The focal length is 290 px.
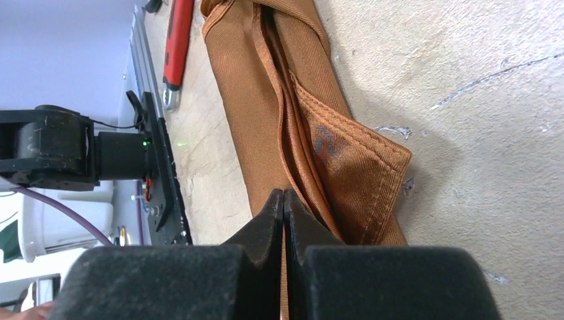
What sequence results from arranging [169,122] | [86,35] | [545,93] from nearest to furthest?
[545,93] < [169,122] < [86,35]

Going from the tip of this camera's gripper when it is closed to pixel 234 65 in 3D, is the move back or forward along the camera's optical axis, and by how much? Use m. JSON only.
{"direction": "forward", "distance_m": 0.028}

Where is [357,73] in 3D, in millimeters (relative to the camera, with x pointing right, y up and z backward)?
(31, 40, -126)

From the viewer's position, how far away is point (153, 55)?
0.423m

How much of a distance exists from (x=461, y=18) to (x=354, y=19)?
0.154 ft

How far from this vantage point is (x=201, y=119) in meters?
0.272

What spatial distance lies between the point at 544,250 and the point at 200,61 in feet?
0.910

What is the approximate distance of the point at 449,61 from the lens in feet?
0.311

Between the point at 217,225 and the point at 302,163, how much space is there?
14.4 centimetres

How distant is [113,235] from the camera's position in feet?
2.312

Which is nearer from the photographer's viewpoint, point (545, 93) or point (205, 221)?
point (545, 93)

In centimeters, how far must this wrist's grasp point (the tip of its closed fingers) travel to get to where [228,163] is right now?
9.1

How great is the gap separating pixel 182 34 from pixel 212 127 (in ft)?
0.381

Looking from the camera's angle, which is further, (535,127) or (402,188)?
(402,188)

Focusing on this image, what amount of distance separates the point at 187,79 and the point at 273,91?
7.37 inches

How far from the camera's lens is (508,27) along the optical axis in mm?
82

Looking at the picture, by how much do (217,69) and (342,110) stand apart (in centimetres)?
10.4

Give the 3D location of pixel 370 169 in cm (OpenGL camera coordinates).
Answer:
(3.1, -0.2, -10.8)

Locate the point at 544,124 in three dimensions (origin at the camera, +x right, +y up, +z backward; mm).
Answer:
(69, 11, -76)

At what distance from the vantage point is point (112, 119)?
0.675m

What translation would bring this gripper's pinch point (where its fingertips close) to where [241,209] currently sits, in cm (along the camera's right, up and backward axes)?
(-3.2, -1.8, -6.2)

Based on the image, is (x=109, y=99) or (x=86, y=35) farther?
(x=109, y=99)

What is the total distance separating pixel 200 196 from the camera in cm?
27.6

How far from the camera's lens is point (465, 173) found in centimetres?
9.2

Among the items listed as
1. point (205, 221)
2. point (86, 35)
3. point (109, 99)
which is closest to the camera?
point (205, 221)

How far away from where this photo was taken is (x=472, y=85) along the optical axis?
0.090 metres

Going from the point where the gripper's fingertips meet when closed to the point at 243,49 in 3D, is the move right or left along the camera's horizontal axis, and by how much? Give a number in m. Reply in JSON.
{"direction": "left", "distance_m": 0.024}
